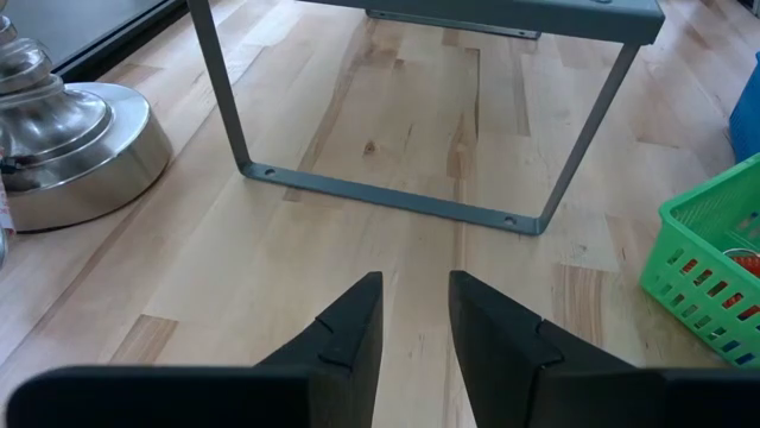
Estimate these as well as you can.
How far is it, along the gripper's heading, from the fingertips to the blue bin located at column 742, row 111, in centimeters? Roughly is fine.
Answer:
23 cm
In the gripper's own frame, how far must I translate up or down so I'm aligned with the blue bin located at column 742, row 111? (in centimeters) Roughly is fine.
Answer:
3 cm up
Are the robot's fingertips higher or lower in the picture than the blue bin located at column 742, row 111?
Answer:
lower
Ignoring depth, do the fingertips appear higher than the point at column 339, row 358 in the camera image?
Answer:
yes
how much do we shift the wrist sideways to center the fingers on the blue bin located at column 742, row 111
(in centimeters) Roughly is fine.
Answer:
28 cm to the right
